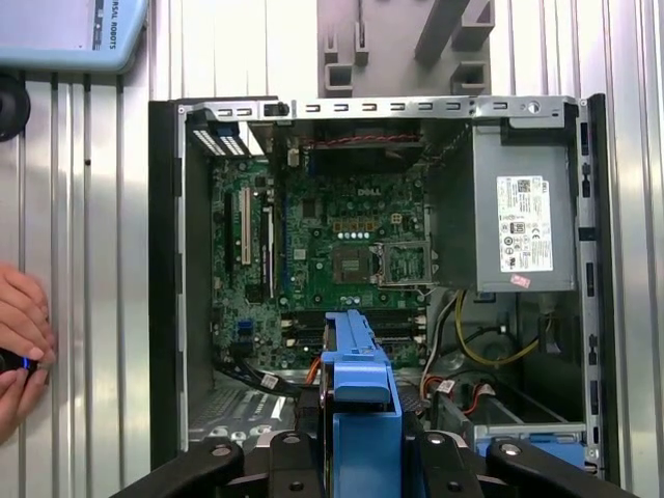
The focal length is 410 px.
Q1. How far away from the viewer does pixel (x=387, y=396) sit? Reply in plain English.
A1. In this image, the depth of pixel (x=387, y=396) is roughly 130mm.

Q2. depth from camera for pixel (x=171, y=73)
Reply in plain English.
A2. Pixel (x=171, y=73) appears at a camera distance of 499mm.

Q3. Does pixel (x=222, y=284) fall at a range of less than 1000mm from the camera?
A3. Yes.

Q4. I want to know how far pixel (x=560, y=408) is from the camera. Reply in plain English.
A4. In camera coordinates, pixel (x=560, y=408) has a depth of 365mm.

